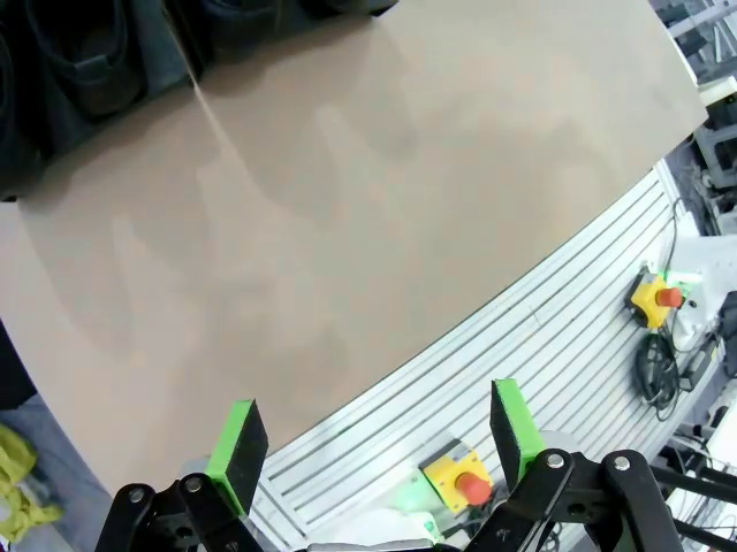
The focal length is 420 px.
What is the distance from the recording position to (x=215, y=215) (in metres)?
0.378

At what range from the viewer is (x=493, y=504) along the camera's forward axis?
0.591 m

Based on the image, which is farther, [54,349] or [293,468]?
[293,468]

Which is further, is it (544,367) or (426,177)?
(544,367)

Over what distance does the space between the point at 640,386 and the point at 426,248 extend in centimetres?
57.5

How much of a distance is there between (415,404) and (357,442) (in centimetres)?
9.8

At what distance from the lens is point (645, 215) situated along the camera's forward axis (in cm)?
72.9

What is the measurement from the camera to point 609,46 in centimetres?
54.6

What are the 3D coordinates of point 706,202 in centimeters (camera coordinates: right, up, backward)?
(196.7, 47.9, -188.1)

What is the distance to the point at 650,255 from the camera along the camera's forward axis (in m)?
0.726

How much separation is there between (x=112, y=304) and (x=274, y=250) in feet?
0.558

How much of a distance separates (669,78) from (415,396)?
764 mm

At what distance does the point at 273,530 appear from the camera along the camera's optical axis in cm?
51.5

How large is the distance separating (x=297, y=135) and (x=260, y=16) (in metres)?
0.155

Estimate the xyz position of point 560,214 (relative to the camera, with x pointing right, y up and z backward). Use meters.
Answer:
(0.238, 0.088, -0.493)

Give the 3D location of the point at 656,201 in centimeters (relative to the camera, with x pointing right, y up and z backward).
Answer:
(60.9, 17.6, -74.4)

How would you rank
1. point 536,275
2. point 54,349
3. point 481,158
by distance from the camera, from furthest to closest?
1. point 536,275
2. point 481,158
3. point 54,349

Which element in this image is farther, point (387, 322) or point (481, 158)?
point (481, 158)

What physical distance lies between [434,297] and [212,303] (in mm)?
226

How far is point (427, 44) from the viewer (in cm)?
44.5

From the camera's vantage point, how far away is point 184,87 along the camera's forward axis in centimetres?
36.7

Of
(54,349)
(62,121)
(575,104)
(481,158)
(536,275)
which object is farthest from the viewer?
(536,275)

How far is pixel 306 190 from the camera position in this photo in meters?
0.403
